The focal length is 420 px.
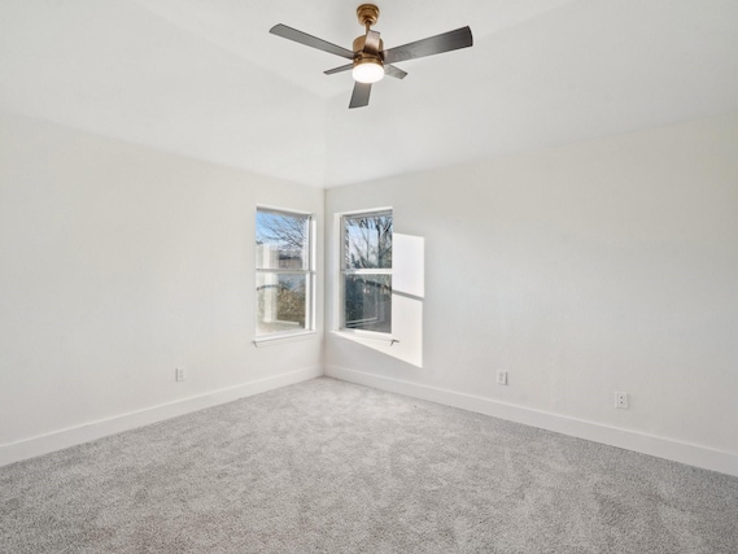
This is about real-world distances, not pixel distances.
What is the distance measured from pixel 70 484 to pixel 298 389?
223cm

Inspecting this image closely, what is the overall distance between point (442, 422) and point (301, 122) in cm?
284

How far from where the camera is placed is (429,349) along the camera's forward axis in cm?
412

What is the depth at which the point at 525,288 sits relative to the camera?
354cm

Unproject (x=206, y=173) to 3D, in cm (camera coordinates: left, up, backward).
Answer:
(148, 94, -380)

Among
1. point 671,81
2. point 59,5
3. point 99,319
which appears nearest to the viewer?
point 59,5

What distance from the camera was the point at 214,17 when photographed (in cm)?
244

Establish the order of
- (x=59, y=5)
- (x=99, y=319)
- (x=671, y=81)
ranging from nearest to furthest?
(x=59, y=5) < (x=671, y=81) < (x=99, y=319)

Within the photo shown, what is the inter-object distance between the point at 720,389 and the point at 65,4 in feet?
14.4

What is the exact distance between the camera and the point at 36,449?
2.76 metres

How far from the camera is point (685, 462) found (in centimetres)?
285

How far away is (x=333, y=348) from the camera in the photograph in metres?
4.93

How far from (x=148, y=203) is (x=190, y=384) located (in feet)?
5.26

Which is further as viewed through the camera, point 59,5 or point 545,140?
point 545,140

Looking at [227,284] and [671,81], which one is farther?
[227,284]

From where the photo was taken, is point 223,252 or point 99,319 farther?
point 223,252

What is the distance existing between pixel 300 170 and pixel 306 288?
53.7 inches

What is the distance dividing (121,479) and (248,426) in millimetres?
1020

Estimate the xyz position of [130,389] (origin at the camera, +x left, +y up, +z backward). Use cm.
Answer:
(189, -89, -329)

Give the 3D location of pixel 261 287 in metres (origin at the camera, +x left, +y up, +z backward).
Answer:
(1.15, -0.11, -4.46)

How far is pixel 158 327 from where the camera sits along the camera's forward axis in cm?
348

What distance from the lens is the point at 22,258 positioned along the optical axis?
270cm

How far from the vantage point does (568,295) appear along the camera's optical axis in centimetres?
333
